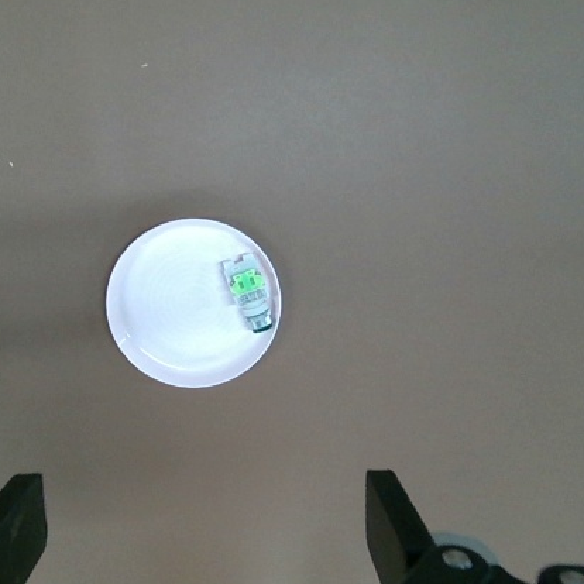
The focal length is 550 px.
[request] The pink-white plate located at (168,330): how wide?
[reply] Close to 18.5 centimeters.
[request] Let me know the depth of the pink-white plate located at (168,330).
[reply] Its depth is about 59.3 centimeters.
